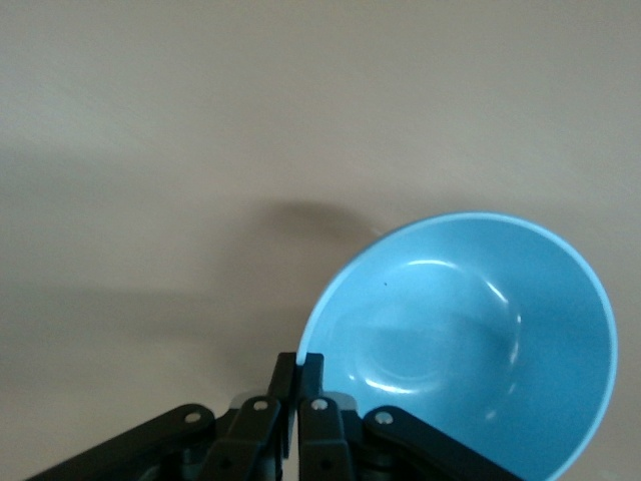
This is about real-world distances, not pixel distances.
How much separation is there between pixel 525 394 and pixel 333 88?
18.9cm

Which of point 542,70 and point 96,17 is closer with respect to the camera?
point 96,17

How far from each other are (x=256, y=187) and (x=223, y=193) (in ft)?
0.064

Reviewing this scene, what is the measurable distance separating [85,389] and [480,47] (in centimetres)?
32.1

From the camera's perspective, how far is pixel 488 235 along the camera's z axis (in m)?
0.164

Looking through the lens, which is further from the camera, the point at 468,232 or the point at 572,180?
the point at 572,180

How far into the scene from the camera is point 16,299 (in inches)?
8.75

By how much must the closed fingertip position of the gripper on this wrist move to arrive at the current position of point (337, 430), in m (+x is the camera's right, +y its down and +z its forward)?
(0.014, -0.013, -0.061)

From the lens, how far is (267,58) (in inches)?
8.53

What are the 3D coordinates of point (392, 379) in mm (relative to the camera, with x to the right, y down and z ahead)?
(34, 67, 194)

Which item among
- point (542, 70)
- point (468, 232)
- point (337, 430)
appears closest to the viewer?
point (337, 430)

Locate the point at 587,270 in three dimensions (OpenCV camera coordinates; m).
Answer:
(0.104, 0.010, 0.151)

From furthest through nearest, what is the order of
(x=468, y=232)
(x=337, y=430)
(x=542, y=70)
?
(x=542, y=70) > (x=468, y=232) > (x=337, y=430)

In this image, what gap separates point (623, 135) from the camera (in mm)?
258

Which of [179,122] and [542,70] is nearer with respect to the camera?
[179,122]

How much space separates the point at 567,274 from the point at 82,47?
0.258 meters

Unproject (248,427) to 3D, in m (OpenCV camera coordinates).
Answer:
(-0.020, 0.050, 0.106)

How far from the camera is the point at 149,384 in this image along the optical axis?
0.803 ft

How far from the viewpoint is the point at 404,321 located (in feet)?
0.624

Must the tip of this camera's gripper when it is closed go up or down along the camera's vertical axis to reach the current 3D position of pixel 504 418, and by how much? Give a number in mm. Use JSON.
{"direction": "down", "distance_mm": 19}

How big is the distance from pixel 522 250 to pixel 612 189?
16.2 centimetres

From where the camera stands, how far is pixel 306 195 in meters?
0.236

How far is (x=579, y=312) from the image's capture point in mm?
162

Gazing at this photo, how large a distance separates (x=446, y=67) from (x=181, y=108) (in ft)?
0.515

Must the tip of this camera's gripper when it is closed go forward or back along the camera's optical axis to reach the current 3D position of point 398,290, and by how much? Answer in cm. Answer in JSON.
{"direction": "forward", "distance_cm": 2.2}

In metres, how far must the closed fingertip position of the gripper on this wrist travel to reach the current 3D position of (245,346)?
0.094

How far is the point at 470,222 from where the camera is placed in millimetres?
160
